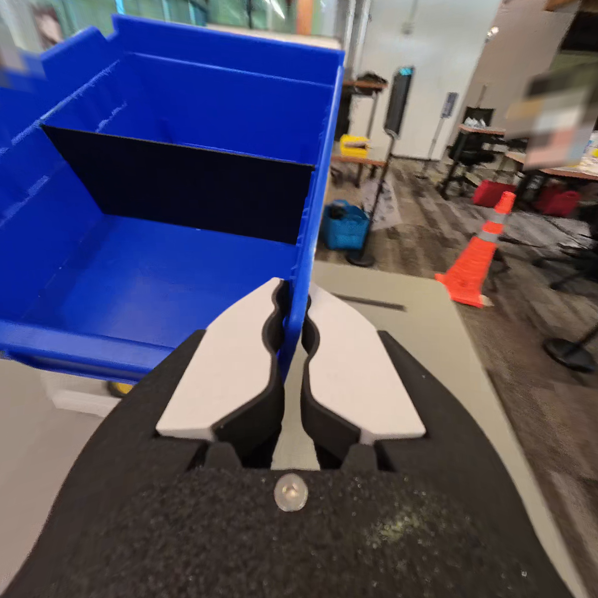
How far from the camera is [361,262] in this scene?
221.8 cm

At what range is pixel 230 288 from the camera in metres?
0.220

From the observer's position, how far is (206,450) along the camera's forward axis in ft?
0.193

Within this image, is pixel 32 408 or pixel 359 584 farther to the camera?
pixel 32 408

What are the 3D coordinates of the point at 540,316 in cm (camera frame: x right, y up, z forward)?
(165.5, -12.6, 188.2)

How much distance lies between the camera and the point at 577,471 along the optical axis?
1.081 m

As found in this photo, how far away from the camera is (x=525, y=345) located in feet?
5.400

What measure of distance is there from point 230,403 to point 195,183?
0.628 feet

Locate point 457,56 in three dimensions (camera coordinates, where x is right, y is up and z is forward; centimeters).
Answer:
(287.0, 439.1, 508.2)

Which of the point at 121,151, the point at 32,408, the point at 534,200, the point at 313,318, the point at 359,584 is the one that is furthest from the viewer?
the point at 534,200

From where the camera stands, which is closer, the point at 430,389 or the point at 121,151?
the point at 430,389

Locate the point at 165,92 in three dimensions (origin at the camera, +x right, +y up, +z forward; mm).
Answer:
(-136, 208, 276)

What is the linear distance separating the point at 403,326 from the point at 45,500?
65.4 centimetres

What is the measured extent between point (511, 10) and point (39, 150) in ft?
26.136

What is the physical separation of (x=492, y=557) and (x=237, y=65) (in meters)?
0.347

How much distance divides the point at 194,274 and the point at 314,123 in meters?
0.197

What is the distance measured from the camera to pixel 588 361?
5.023 ft

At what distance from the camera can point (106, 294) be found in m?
0.206

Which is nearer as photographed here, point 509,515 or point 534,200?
point 509,515

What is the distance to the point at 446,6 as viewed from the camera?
4.761 metres

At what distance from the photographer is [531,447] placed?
113.7cm

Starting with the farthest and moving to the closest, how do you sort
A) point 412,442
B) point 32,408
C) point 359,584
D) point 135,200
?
1. point 32,408
2. point 135,200
3. point 412,442
4. point 359,584

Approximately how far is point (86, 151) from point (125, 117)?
0.088 metres
